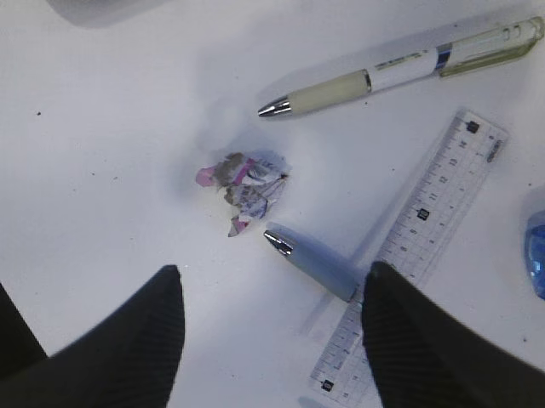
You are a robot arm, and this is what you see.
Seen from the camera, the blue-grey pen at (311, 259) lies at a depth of 21.4 centimeters.
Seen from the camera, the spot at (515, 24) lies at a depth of 19.7 centimeters.
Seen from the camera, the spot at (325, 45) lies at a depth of 20.8 centimeters.
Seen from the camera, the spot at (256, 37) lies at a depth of 20.8 centimeters.
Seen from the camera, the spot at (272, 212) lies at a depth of 22.0 centimeters.
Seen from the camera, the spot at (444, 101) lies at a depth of 20.9 centimeters.
